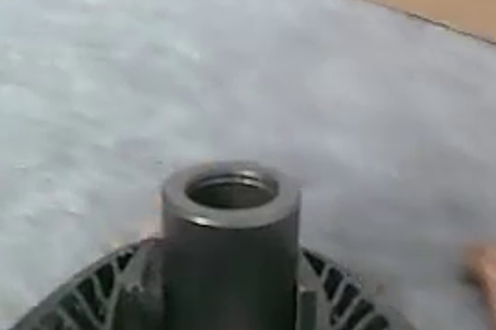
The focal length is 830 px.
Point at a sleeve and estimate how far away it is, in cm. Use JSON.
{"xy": [227, 284], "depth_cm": 11.5}
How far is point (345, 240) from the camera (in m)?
0.282
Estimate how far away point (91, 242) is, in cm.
28.4
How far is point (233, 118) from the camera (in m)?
0.312
